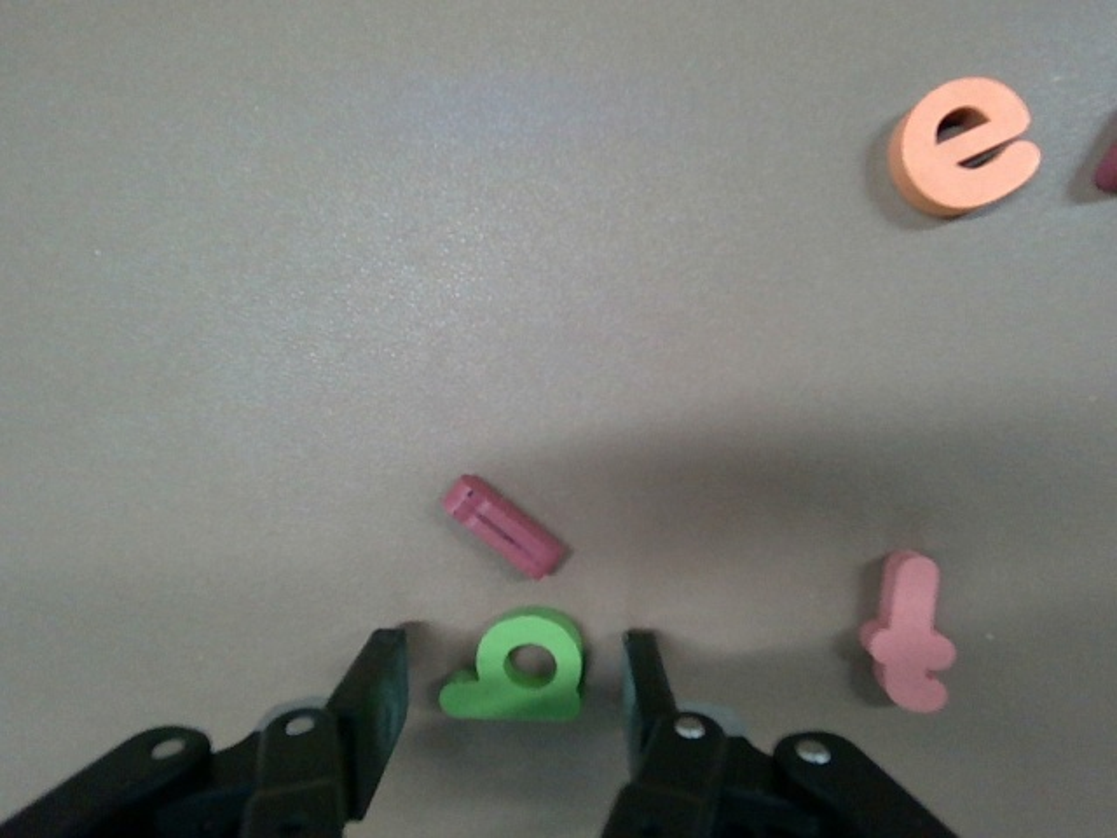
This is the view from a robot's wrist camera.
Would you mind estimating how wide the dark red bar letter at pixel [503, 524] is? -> 1.1 cm.
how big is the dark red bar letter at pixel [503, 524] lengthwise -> 2.9 cm.
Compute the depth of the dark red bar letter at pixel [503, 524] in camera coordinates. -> 14.9 cm.
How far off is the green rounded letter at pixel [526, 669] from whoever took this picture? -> 15.8 cm.
